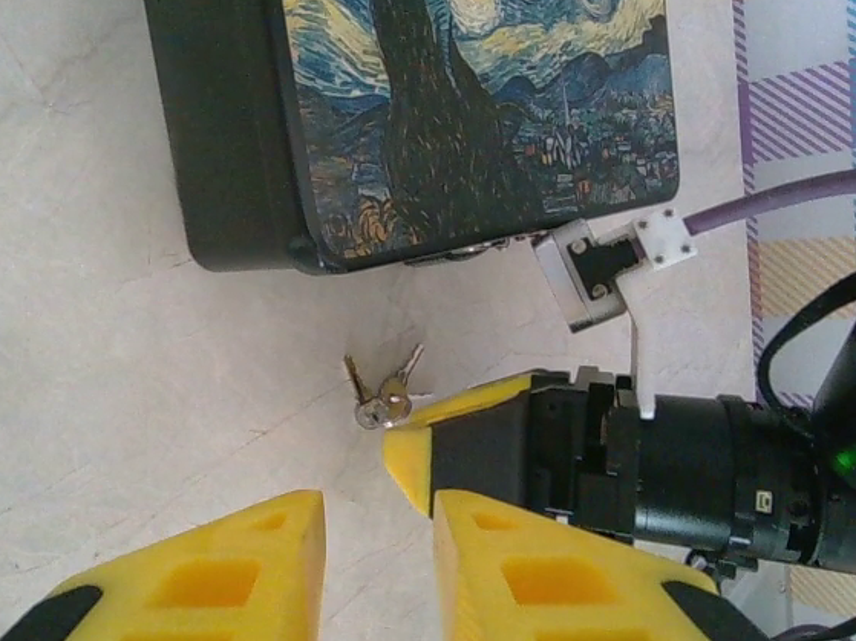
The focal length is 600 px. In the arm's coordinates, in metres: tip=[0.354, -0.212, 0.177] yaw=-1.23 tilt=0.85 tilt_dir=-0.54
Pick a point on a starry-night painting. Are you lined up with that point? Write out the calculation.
Starry-night painting: pixel (481, 66)
Spot straight below the gripper: (86, 410)
Offset right in the picture ≈ 0.105 m
Offset up in the picture ≈ 0.122 m
Picture right, in the arm's axes = (cos(yaw), sin(yaw)) = (cos(-1.23), sin(-1.23)) = (0.334, -0.942)
Picture up, in the arm's axes = (-sin(yaw), cos(yaw)) = (0.942, 0.334)
Move = offset right × picture right + offset up × picture up = 0.105 × (0.334, -0.942) + 0.122 × (0.942, 0.334) = (0.150, -0.058) m
Goal = tip + move = (0.354, -0.212) + (0.150, -0.058) = (0.504, -0.270) m
Distance to move = √(0.150² + (-0.058)²) = 0.161 m
Lined up (within 0.02 m)? 0.161 ≥ 0.02, so no
